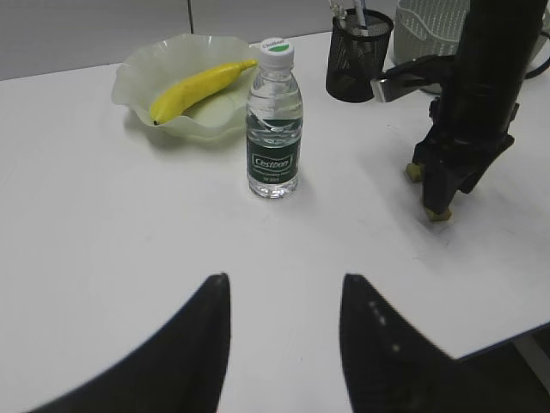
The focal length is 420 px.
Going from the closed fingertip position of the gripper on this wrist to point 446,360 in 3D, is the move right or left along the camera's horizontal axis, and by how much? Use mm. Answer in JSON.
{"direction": "right", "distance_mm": 28}

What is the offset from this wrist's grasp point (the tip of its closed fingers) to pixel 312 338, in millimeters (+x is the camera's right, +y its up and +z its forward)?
(29, -90, 242)

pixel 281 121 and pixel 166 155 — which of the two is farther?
pixel 166 155

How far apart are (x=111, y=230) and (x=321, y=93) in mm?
351

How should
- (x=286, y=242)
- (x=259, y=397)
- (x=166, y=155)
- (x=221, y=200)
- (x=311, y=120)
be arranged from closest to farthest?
1. (x=259, y=397)
2. (x=286, y=242)
3. (x=221, y=200)
4. (x=166, y=155)
5. (x=311, y=120)

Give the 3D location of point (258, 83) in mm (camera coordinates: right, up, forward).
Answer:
(-16, 98, 388)

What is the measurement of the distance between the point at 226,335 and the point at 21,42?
646 millimetres

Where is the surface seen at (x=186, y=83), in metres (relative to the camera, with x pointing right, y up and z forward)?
(-0.117, 0.141, 0.556)

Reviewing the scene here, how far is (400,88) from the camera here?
0.387 m

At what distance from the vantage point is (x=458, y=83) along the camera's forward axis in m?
0.357

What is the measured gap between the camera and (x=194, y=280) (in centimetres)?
39.8

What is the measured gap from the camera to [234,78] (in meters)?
0.599

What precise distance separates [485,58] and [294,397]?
0.989ft

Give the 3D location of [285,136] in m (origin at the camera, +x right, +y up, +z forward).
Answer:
(0.010, 0.053, 0.409)

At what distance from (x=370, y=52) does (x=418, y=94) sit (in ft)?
0.386

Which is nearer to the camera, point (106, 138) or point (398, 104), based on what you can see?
point (106, 138)

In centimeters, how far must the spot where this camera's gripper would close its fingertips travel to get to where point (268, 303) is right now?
27.2

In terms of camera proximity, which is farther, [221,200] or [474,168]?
[221,200]

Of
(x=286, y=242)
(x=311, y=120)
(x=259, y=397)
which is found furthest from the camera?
(x=311, y=120)

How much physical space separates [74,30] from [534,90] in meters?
0.679

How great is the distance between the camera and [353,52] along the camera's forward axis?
0.556 meters

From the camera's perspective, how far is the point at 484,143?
0.367 meters

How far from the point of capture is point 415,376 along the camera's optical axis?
0.232 feet

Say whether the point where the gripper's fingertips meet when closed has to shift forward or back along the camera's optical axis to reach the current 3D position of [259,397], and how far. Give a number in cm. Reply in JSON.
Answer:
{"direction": "forward", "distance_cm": 20.9}

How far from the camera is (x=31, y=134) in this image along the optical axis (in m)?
0.541

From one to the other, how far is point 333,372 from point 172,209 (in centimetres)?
23.4

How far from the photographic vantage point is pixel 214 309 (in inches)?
3.75
